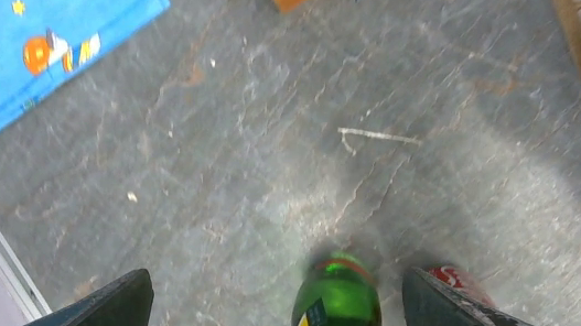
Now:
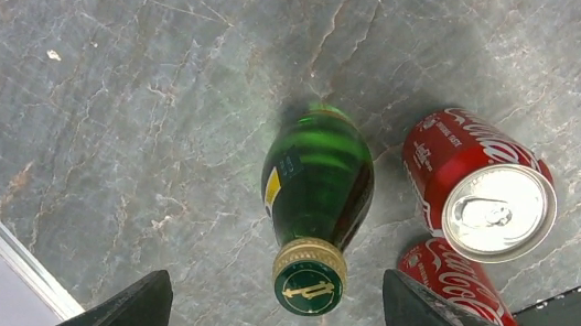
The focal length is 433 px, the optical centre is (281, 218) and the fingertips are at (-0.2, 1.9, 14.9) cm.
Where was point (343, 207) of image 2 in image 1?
out of view
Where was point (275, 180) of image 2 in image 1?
[304, 325]
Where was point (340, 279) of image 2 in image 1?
out of view
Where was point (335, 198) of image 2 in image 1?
out of view
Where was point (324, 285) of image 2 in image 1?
out of view
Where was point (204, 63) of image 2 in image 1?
[250, 214]
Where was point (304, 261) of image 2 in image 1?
out of view
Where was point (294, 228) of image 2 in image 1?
out of view
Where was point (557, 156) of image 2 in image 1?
[536, 311]
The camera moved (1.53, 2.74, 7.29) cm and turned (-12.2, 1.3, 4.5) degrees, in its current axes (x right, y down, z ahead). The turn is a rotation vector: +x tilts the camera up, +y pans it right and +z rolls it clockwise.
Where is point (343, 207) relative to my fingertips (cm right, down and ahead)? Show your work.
Same point in image 1: out of view, so can't triangulate
Depth ≈ 20.0 cm
Right of the camera = (x - centre x) · depth / focal length = (343 - 281) · 20.0 / 433 = 2.9 cm
Down from the camera = (y - centre y) · depth / focal length = (207 - 218) · 20.0 / 433 = -0.5 cm
Offset = (right, down, depth) - fingertips = (2.9, -0.5, 20.0) - (-0.2, 1.9, 14.9) = (3.1, -2.4, 5.1) cm
Between the fingers? no
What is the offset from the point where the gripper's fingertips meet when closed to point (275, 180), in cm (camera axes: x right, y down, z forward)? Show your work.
Same point in image 1: (304, 325)
Lens distortion: small
Without the rotation = (304, 325) rotated by (12.2, -1.3, -4.5) degrees = (298, 229)
Shift in y = 229 - 180 = 49 px
Pixels from centre = 229 - 218 = 11 px
Depth = (focal length · move down - pixels from centre · move ahead) / shift = (433 · 2.74 - 11 · 7.29) / 49 = (1186.42 - 80.19) / 49 = 1106.23 / 49 = 22.6 cm
Right of the camera = (x - centre x) · depth / focal length = (275 - 281) · 22.6 / 433 = -0.3 cm
Down from the camera = (y - centre y) · depth / focal length = (180 - 218) · 22.6 / 433 = -2.0 cm
Offset = (right, down, depth) - fingertips = (-0.3, -2.0, 22.6) - (-0.2, 1.9, 14.9) = (-0.1, -3.9, 7.7) cm
Between the fingers? no
